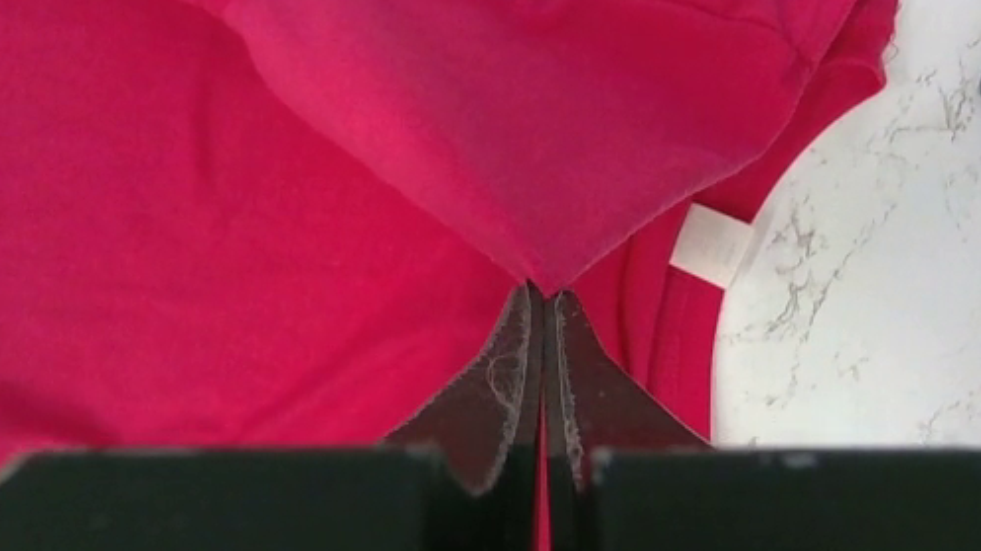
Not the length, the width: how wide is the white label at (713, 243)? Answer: 0.025 m
